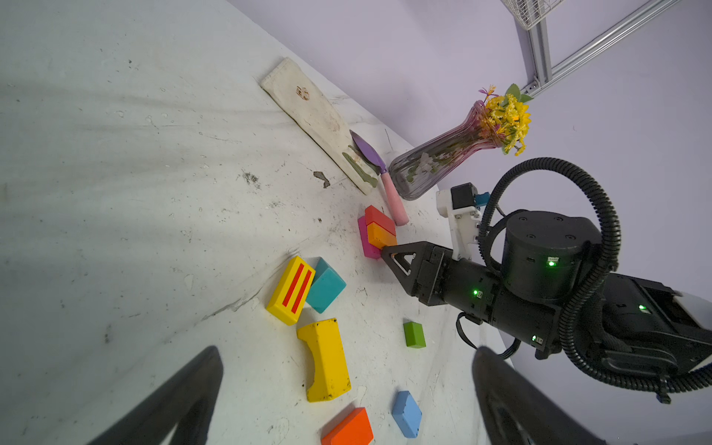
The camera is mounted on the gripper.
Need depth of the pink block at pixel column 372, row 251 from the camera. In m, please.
0.370
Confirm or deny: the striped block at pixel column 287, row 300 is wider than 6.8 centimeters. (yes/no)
No.
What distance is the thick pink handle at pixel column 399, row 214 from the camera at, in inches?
19.1
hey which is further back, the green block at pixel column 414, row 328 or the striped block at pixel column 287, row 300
green block
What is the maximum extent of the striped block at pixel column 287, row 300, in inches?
2.3
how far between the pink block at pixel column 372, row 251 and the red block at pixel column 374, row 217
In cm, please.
5.0
